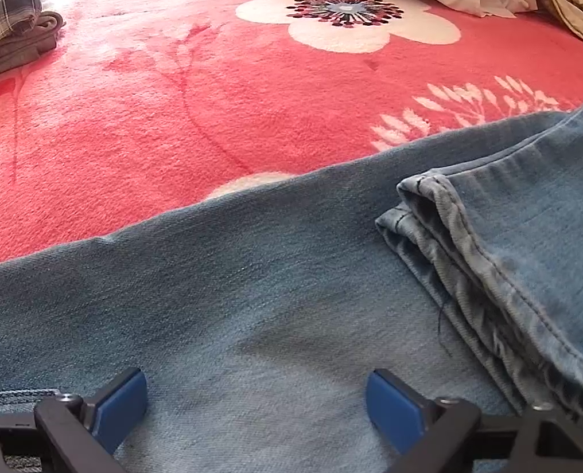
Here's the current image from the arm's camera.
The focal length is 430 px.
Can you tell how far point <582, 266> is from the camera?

15.6 centimeters

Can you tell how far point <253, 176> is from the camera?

23.1 centimeters

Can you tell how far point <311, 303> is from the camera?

16.6 centimeters

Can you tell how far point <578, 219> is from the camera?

17.6 centimeters

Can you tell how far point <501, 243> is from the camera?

16.3 centimeters

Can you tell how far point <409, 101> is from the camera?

28.7 centimeters

